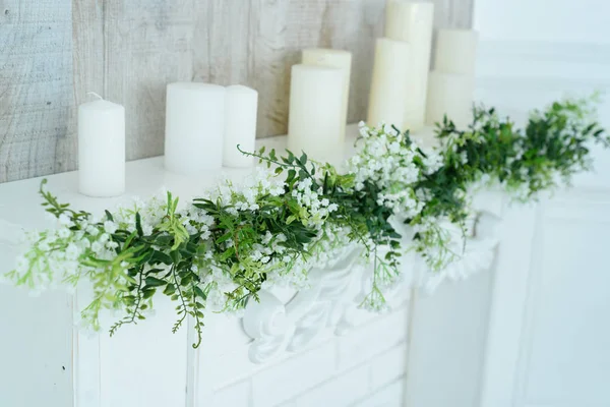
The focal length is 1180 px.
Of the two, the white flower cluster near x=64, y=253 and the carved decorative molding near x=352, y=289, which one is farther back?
the carved decorative molding
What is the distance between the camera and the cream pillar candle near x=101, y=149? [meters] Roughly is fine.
about 1.6 m
